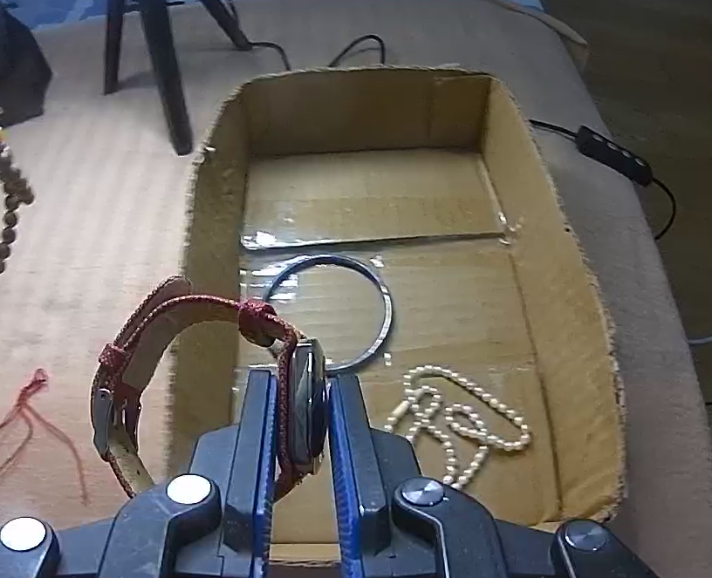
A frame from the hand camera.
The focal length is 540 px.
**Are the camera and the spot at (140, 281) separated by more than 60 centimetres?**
No

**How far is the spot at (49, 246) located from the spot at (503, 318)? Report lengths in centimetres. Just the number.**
28.9

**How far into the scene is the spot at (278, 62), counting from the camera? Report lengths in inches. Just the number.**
16.6

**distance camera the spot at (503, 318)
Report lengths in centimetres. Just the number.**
28.3

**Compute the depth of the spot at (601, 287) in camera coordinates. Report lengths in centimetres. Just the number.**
30.7

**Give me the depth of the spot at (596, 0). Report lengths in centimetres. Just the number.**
115.5

